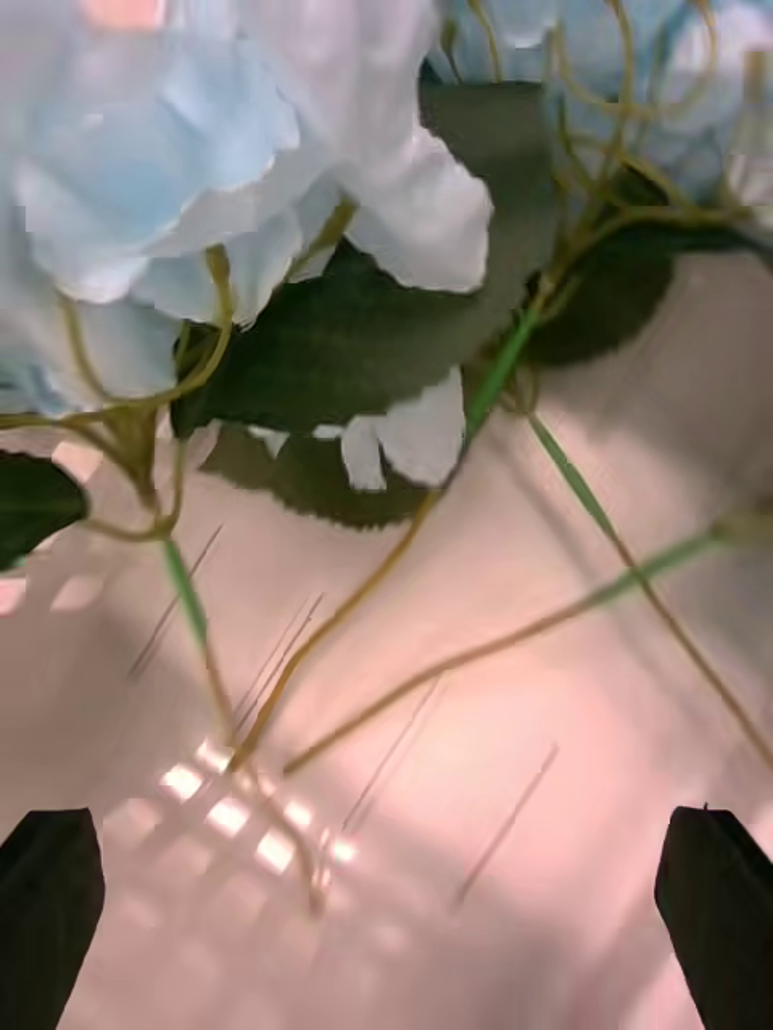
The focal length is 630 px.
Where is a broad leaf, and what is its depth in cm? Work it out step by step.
Location: (301, 473)
Edges: (219, 436), (409, 515)
Apparent size = sqrt((409 - 219)**2 + (515 - 436)**2) = 206 px
Actual size ~ 8.4 cm
Depth = focal length * actual size / apparent size = 630 * 8.4 / 206 = 25.7 cm
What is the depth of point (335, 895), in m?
0.241
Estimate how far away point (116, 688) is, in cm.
25.6
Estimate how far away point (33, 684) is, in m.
0.257
